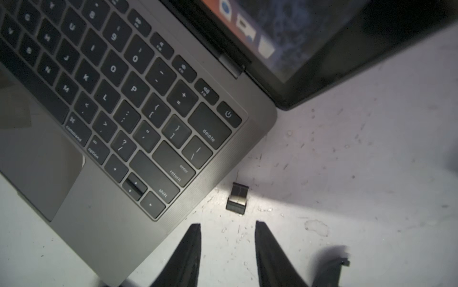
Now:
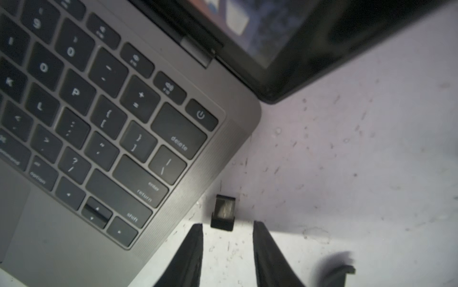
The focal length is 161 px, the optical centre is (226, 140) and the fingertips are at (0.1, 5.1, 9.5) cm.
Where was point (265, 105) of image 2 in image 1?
[280, 111]
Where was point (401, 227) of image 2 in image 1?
[393, 228]
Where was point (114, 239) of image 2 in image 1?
[145, 211]
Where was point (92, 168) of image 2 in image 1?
[137, 149]
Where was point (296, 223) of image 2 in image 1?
[299, 215]
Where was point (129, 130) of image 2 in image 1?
[170, 121]
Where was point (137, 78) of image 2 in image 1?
[182, 82]
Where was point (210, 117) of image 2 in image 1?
[236, 116]
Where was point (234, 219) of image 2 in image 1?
[246, 205]
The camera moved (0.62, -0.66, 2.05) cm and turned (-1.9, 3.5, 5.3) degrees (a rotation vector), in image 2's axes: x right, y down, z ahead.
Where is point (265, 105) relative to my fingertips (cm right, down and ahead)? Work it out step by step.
In image 1: (280, 111)
Lens distortion: small
Corrected for the turn = (280, 111) rotated by (1.9, -3.5, -5.3) degrees = (267, 102)
Shift in y = 102 - 105 = -3 px, too small to triangulate
Depth ~ 8.3 cm
Right of the camera = (x - centre x) * depth / focal length = (265 - 226) * 8.3 / 161 = 2.0 cm
Down from the camera = (y - centre y) * depth / focal length = (105 - 140) * 8.3 / 161 = -1.8 cm
From the fingertips = (right, down, depth) - fingertips = (2.0, -1.8, 8.3) - (0.1, 5.1, 9.5) = (1.9, -6.9, -1.2) cm
Would closing now pinch that exact spot? no
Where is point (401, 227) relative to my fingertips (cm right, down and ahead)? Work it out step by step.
In image 1: (393, 228)
Lens distortion: small
Corrected for the turn = (393, 228) rotated by (1.9, -3.5, -5.3) degrees = (378, 202)
Shift in y = 202 - 227 = -25 px
Pixels from centre = 202 - 140 = 62 px
Depth = (focal length * move down - pixels from centre * move ahead) / shift = (161 * (-0.66) - 62 * 2.05) / (-25) = (-106.26 - 127.1) / (-25) = -233.36 / (-25) = 9.3 cm
Right of the camera ~ 10.2 cm
Down from the camera ~ 4.7 cm
From the fingertips = (right, down, depth) - fingertips = (10.2, 4.7, 9.3) - (0.1, 5.1, 9.5) = (10.1, -0.4, -0.2) cm
Would closing now pinch that exact spot? no
